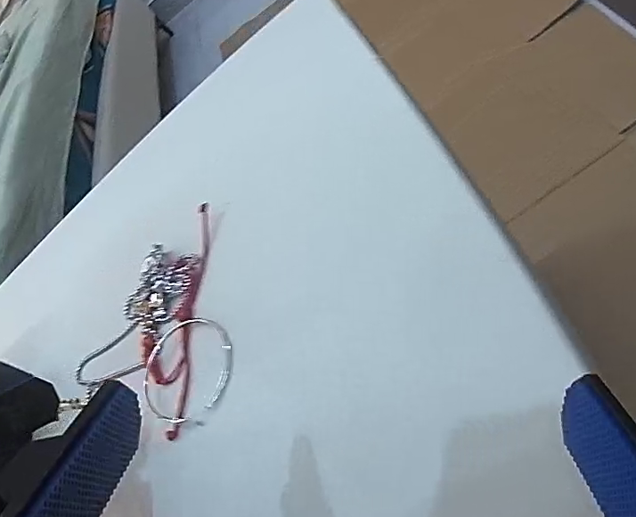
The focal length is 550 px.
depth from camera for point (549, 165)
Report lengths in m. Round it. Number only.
0.68

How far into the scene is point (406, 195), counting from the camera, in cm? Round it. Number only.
21

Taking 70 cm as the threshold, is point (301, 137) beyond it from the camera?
no

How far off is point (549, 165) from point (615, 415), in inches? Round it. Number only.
26

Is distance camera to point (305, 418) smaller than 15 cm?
no

